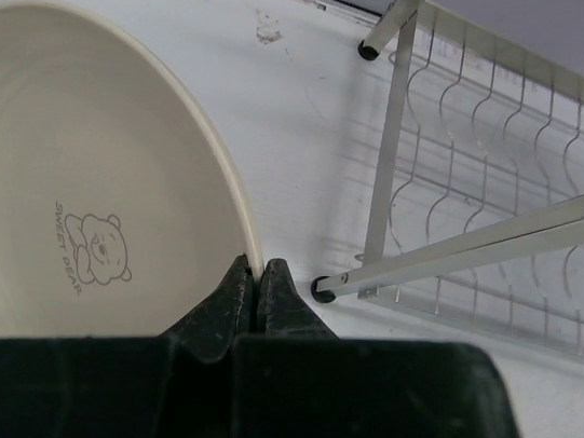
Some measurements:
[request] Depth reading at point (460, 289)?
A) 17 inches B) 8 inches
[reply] A
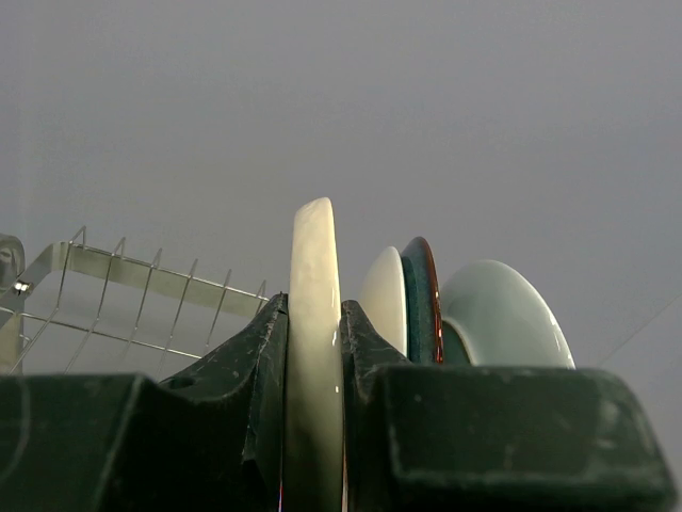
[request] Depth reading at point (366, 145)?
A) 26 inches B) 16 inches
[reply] B
